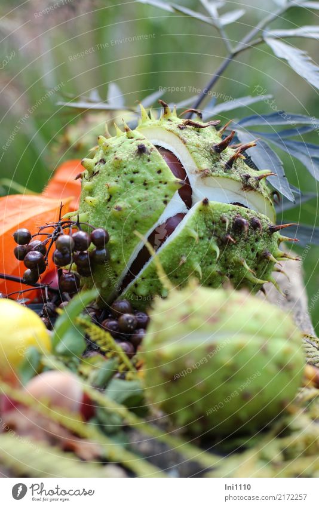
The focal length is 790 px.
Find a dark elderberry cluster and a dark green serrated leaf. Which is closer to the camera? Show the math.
Dark elderberry cluster: at (62, 252), depth: about 20.1 cm
Dark green serrated leaf: at (267, 163), depth: about 22.3 cm
Depths: 20.1 < 22.3
Closer to the camera: dark elderberry cluster
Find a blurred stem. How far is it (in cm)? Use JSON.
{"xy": [237, 51], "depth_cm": 28.4}
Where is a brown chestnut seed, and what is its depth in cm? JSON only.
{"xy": [155, 243], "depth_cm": 20.6}
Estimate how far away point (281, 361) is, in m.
0.166
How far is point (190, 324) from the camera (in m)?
0.166
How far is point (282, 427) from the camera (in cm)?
17.1
